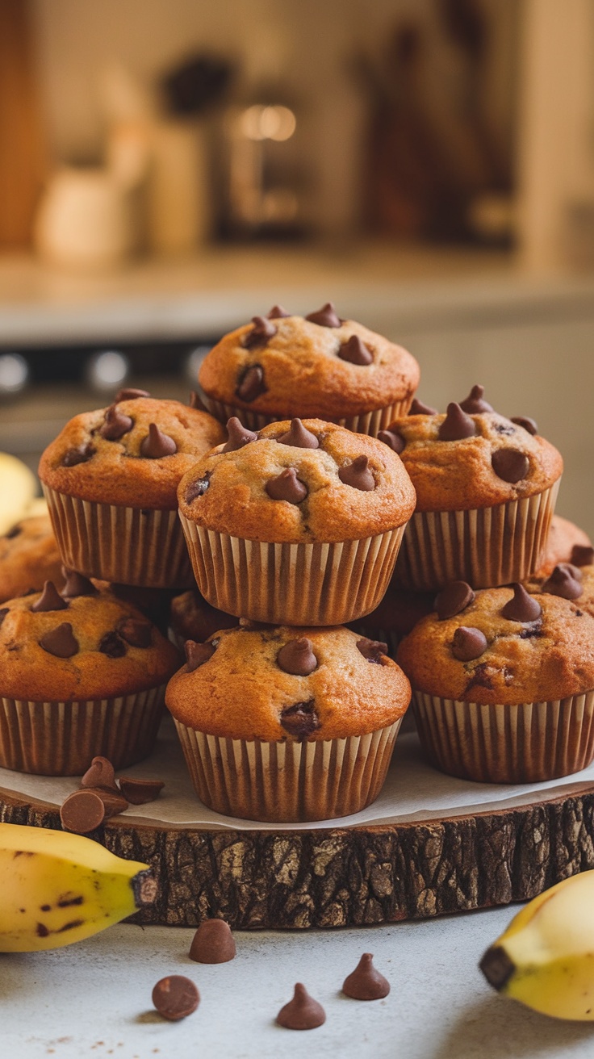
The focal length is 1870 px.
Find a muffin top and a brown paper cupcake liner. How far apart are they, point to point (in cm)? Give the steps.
Muffin top: at (288, 684), depth ≈ 58.1 cm
Brown paper cupcake liner: at (292, 575), depth ≈ 59.1 cm
Offset across the image ≈ 3.4 cm
Depth offset = 59.1 - 58.1 = 1.0 cm
Total distance = sqrt(offset across the image^2 + depth offset^2) = sqrt(3.4^2 + 1.0^2) = 3.5 cm
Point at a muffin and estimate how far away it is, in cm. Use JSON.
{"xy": [287, 720], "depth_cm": 57.7}
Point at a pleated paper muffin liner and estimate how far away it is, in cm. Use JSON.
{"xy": [288, 774], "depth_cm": 58.3}
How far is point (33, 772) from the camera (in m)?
0.622
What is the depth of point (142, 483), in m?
0.627
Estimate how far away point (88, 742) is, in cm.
61.5
